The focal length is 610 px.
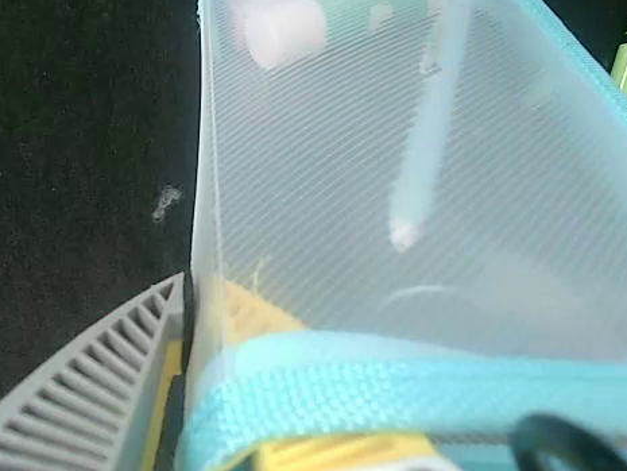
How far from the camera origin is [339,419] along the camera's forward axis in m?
0.09

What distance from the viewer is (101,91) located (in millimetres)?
271

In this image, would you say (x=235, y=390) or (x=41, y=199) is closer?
(x=235, y=390)

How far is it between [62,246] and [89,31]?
99 millimetres

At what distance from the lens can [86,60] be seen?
27.0 cm

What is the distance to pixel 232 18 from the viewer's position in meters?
0.25

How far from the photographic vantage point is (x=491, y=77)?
238 millimetres

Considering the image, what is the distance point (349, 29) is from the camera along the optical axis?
0.837 feet

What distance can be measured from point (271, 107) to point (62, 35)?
11.1cm

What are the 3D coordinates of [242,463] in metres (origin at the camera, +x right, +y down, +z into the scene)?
(-0.010, 0.032, 0.088)

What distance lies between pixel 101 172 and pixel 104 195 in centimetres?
1.1

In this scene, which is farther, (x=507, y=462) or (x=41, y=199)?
(x=41, y=199)

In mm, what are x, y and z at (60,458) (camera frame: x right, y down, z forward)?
(-34, 30, 82)

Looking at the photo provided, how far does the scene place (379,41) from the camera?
0.26 metres

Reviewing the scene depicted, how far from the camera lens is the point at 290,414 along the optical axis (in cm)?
8.8
